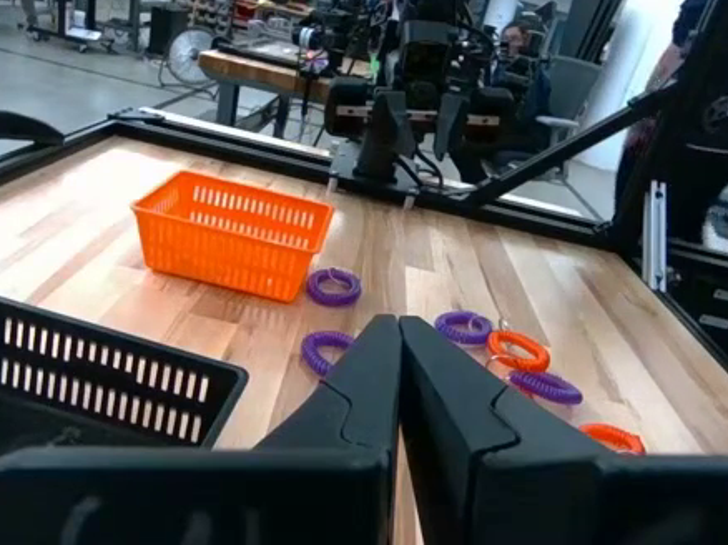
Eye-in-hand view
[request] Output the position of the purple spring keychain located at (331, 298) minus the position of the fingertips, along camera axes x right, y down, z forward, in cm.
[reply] (-3.1, 2.1, 35.7)
